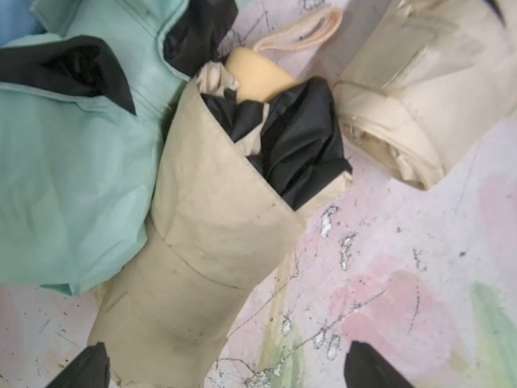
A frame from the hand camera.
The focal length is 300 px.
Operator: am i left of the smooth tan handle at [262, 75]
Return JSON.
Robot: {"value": true}
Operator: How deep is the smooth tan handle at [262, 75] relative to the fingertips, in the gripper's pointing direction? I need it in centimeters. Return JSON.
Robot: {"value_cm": 6.7}
